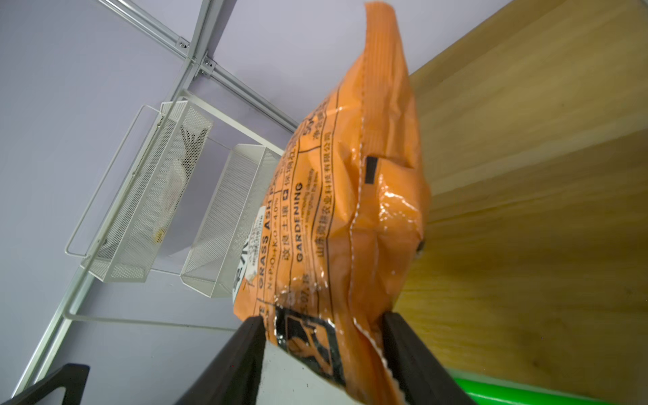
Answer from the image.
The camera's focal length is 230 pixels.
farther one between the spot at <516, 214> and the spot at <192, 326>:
the spot at <192, 326>
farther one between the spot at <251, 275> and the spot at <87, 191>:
the spot at <87, 191>
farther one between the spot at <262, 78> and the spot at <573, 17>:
the spot at <262, 78>
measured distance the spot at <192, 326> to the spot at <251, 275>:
0.593 m
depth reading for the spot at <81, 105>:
0.469 m
